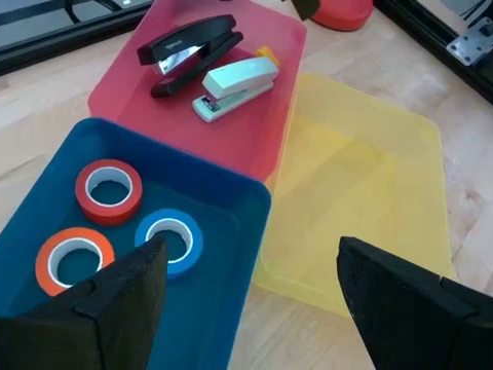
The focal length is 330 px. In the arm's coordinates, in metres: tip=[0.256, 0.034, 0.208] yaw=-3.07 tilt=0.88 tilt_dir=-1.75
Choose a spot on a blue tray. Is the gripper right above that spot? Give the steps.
Blue tray: at (192, 186)
Where the gripper would land: (162, 321)
Gap right in the picture: about 0.018 m
Gap up in the picture: about 0.127 m
Picture right, in the arm's axes = (cos(yaw), sin(yaw)) = (cos(-3.07), sin(-3.07)) = (-0.997, -0.072)
Picture up, in the arm's axes = (-sin(yaw), cos(yaw)) = (0.072, -0.997)
Move = gap right * picture right + gap up * picture up = 0.018 * (-0.997, -0.072) + 0.127 * (0.072, -0.997) = (-0.009, -0.128) m
Goal = tip + move = (0.256, 0.034) + (-0.009, -0.128) = (0.247, -0.094) m
Length of the move = sqrt((-0.009)^2 + (-0.128)^2) = 0.128 m
Lined up (within 0.02 m)? 0.128 >= 0.02, so no
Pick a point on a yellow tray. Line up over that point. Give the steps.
Yellow tray: at (358, 189)
Where the gripper would land: (162, 321)
Gap right in the picture: about 0.231 m
Gap up in the picture: about 0.161 m
Picture right, in the arm's axes = (cos(yaw), sin(yaw)) = (cos(-3.07), sin(-3.07)) = (-0.997, -0.072)
Picture up, in the arm's axes = (-sin(yaw), cos(yaw)) = (0.072, -0.997)
Move = gap right * picture right + gap up * picture up = 0.231 * (-0.997, -0.072) + 0.161 * (0.072, -0.997) = (-0.219, -0.177) m
Goal = tip + move = (0.256, 0.034) + (-0.219, -0.177) = (0.037, -0.143) m
Length of the move = sqrt((-0.219)^2 + (-0.177)^2) = 0.282 m
Lined up to begin with (within 0.02 m)? 0.282 >= 0.02, so no
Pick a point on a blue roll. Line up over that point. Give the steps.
Blue roll: at (167, 219)
Where the gripper would land: (162, 321)
Gap right in the picture: about -0.005 m
Gap up in the picture: about 0.087 m
Picture right, in the arm's axes = (cos(yaw), sin(yaw)) = (cos(-3.07), sin(-3.07)) = (-0.997, -0.072)
Picture up, in the arm's axes = (-sin(yaw), cos(yaw)) = (0.072, -0.997)
Move = gap right * picture right + gap up * picture up = -0.005 * (-0.997, -0.072) + 0.087 * (0.072, -0.997) = (0.011, -0.086) m
Goal = tip + move = (0.256, 0.034) + (0.011, -0.086) = (0.267, -0.052) m
Length of the move = sqrt(0.011^2 + (-0.086)^2) = 0.087 m
Lined up to begin with (within 0.02 m)? 0.087 >= 0.02, so no
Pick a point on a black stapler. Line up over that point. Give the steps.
Black stapler: at (203, 39)
Where the gripper would land: (162, 321)
Gap right in the picture: about 0.016 m
Gap up in the picture: about 0.303 m
Picture right, in the arm's axes = (cos(yaw), sin(yaw)) = (cos(-3.07), sin(-3.07)) = (-0.997, -0.072)
Picture up, in the arm's axes = (-sin(yaw), cos(yaw)) = (0.072, -0.997)
Move = gap right * picture right + gap up * picture up = 0.016 * (-0.997, -0.072) + 0.303 * (0.072, -0.997) = (0.006, -0.303) m
Goal = tip + move = (0.256, 0.034) + (0.006, -0.303) = (0.262, -0.269) m
Length of the move = sqrt(0.006^2 + (-0.303)^2) = 0.303 m
Lined up to begin with (within 0.02 m)? 0.303 >= 0.02, so no
